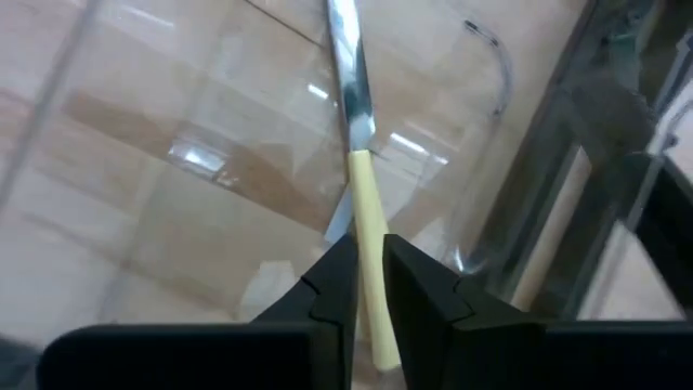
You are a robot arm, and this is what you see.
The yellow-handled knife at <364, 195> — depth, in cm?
I'd say 17.3 centimeters.

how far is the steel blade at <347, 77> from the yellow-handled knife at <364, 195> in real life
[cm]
Looks like 5.9 centimeters.

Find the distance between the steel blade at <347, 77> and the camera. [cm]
Its depth is about 17.4 centimeters.

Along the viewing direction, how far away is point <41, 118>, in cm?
Roughly 14.9 centimeters.

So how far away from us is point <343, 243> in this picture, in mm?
97 millimeters.

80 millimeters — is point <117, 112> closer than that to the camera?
No

